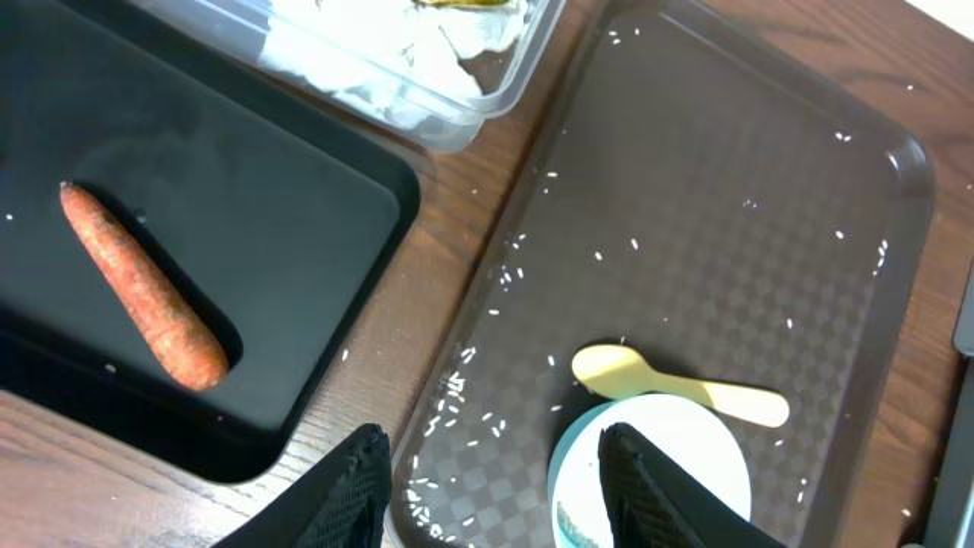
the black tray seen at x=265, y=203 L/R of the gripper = left
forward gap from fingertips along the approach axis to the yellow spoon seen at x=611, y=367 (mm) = 190
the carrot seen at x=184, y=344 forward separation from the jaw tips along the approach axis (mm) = 136
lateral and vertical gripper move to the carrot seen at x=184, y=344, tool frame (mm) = left: 154, down: 69
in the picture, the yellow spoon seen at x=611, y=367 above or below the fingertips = above
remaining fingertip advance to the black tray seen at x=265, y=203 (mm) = 204
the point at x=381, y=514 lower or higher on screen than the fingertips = lower
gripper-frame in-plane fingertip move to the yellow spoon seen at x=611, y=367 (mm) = right: 78, down: 122
